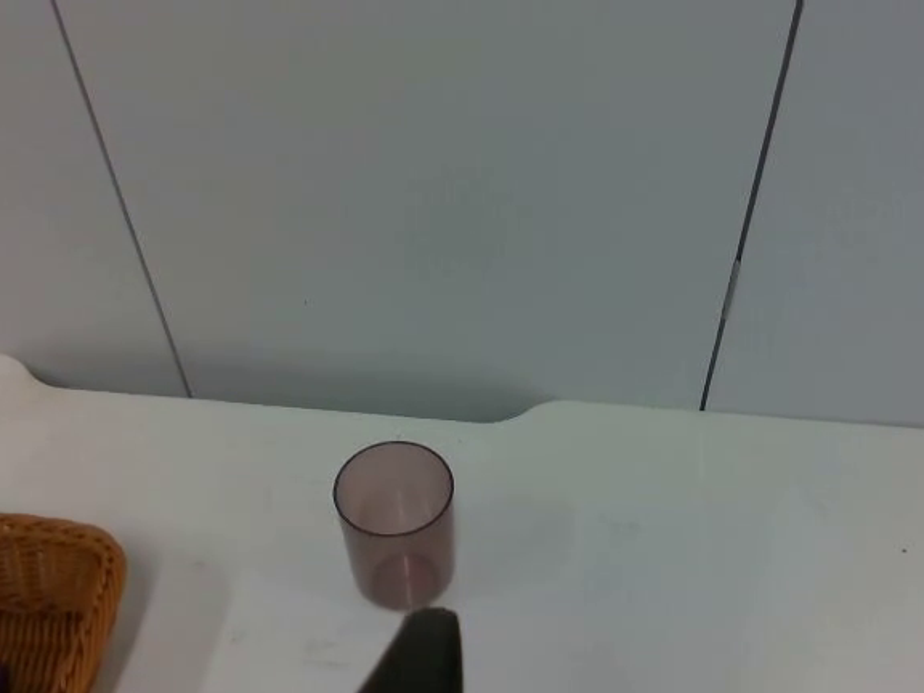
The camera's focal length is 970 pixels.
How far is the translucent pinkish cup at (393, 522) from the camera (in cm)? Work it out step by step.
Real size ≈ 10.7 cm
Opposite edges: (393, 441), (393, 608)
Size in the image = 608 − 441 = 167 px
Depth = focal length × real size ÷ size in the image = 970 × 10.7 ÷ 167 = 62.1 cm
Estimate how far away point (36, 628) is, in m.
0.601
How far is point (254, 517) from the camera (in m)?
0.677
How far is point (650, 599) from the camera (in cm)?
63.3
